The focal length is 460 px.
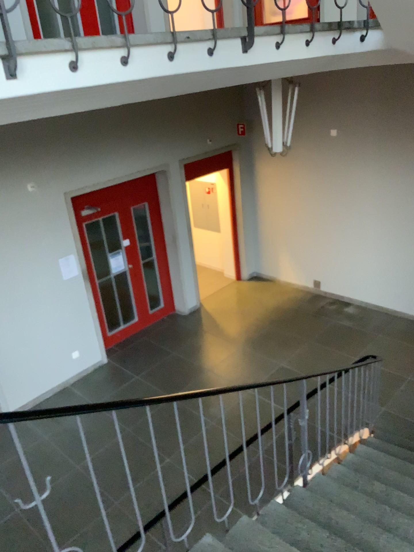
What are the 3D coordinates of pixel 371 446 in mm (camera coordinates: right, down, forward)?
(1482, 1586, 4156)

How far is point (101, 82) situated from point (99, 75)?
0.10ft

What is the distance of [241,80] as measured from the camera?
3035 millimetres

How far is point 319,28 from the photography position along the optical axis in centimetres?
311

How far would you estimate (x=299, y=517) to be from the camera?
9.22ft

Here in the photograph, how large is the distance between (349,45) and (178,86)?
1.38 meters

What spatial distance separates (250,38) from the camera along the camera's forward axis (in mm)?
2736

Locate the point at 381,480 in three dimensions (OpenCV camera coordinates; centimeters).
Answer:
(133, 160, 351)

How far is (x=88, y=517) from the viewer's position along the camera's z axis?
4082 mm

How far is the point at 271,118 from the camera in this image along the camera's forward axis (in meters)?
4.78

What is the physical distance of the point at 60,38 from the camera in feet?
6.50

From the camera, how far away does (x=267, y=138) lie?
16.2 ft

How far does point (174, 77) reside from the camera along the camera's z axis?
2.51 meters

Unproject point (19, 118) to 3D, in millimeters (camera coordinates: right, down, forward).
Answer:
(-885, -718, 2193)
